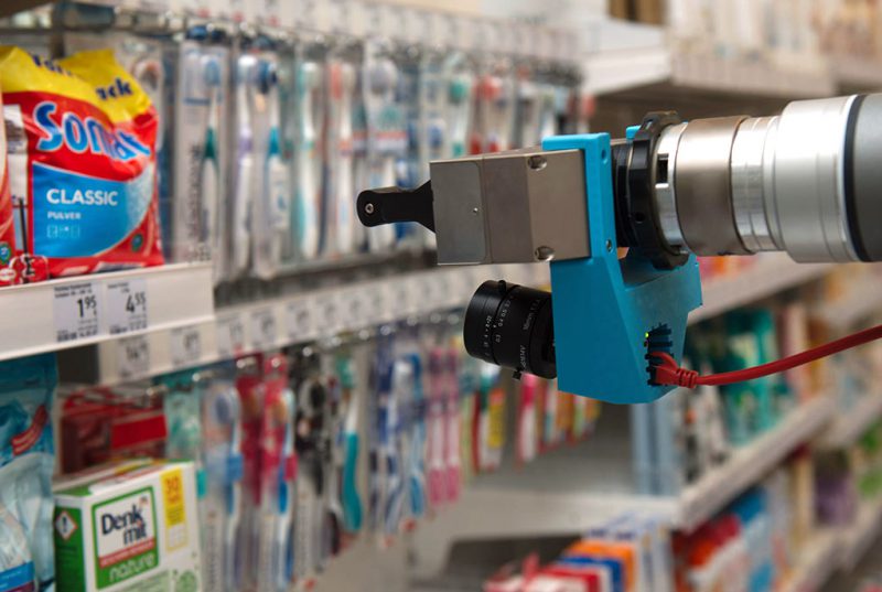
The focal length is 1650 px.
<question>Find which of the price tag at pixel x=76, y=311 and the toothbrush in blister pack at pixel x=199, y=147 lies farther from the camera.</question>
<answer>the toothbrush in blister pack</answer>
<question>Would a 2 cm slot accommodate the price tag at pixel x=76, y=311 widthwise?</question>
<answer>no</answer>
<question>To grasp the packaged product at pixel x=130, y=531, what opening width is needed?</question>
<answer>12 cm</answer>
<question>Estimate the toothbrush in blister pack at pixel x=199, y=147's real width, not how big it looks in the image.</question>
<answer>5 cm</answer>
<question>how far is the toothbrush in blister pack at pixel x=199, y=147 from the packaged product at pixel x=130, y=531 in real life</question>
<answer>40 cm</answer>
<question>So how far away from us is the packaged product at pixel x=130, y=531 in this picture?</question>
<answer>132 cm</answer>
